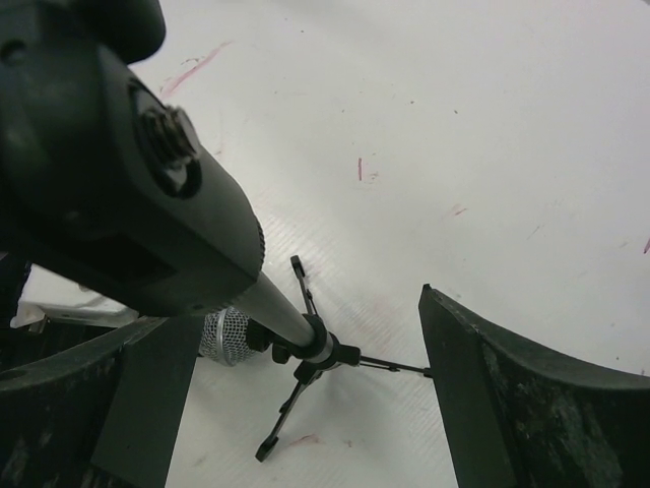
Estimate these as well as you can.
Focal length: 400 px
Of pixel x=475, y=468 and pixel x=406, y=151, which has the smaller depth? pixel x=475, y=468
Order pixel x=359, y=36 and pixel x=309, y=195 by distance to the camera: which is closest? pixel x=309, y=195
More than 21 cm between the camera and pixel x=614, y=40? yes
If I drew a straight line from pixel x=309, y=195 to pixel x=345, y=77, how long would it be? 14.1 cm
Please report the distance between the lens and pixel x=573, y=394. 5.8 cm
What is the depth value of pixel x=345, y=77? 41.9 cm
Estimate the real-world distance between pixel x=614, y=40 and pixel x=475, y=468. 48.0 cm
Find the real distance, not the image one, between pixel x=359, y=36 and pixel x=406, y=151. 15.5 cm
